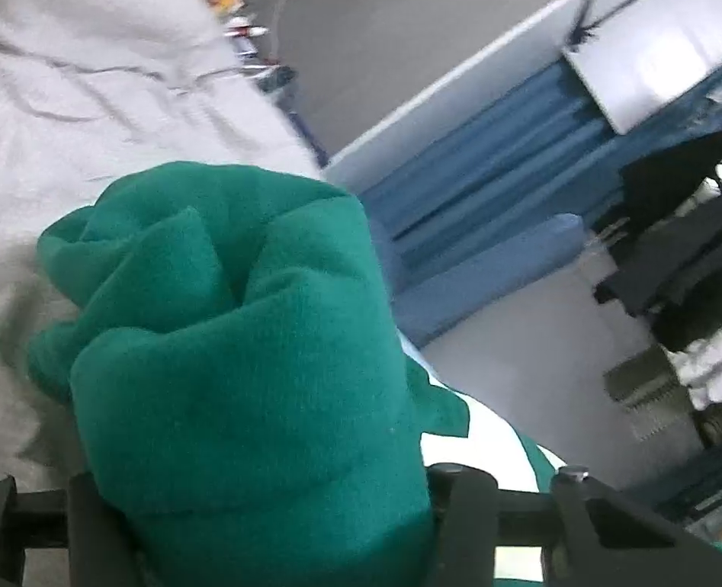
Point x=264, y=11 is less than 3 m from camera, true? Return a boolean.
true
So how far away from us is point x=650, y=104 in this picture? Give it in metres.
The estimated depth of point x=650, y=104 from the camera is 1.90 m.
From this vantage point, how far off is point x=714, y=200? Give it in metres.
Point x=714, y=200 lies at roughly 1.25 m from the camera.
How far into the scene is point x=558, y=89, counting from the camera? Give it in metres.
The distance from the camera to point x=558, y=89 is 2.03 m.
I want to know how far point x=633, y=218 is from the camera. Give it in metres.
In camera coordinates, point x=633, y=218 has a depth of 1.73 m.
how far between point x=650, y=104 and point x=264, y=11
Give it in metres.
The 3D distance between point x=650, y=104 and point x=264, y=11 comes to 1.47 m.
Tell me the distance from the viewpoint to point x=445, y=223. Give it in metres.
The scene depth at point x=445, y=223 is 2.15 m.
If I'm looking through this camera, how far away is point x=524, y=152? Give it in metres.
Seen from the camera, point x=524, y=152 lies at a depth of 2.09 m.
